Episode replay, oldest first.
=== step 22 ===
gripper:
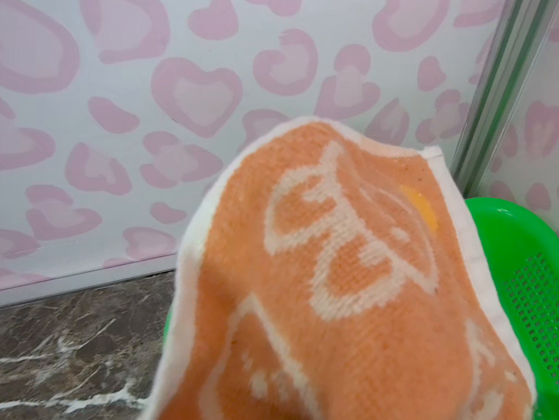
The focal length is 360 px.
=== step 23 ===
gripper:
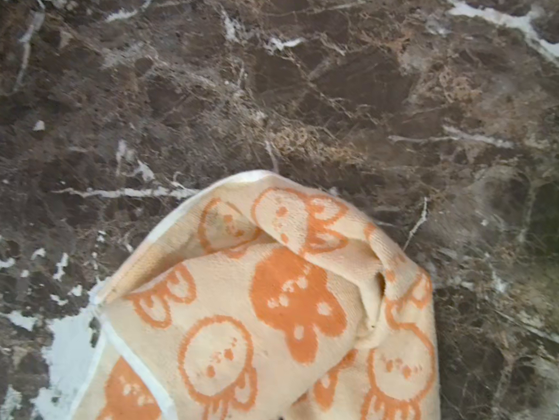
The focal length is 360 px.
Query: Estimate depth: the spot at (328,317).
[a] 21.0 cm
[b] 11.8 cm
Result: [a]
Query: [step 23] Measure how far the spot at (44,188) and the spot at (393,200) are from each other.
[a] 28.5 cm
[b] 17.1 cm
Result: [a]
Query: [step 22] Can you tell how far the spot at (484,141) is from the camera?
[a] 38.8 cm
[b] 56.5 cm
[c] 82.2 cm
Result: [a]
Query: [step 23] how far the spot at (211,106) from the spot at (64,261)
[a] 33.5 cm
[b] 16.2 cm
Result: [b]
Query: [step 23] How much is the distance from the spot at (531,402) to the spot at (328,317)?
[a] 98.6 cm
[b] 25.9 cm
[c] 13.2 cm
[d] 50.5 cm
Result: [c]
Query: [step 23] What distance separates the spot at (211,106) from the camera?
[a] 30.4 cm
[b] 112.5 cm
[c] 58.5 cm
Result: [a]
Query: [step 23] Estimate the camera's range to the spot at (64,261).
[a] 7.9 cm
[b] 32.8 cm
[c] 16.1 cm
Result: [b]
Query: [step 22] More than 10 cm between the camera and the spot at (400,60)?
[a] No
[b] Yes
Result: [b]
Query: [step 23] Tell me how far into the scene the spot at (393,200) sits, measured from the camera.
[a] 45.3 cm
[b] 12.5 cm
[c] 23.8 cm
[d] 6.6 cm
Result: [c]
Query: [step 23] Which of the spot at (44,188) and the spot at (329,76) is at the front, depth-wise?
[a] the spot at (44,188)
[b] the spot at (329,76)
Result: [b]
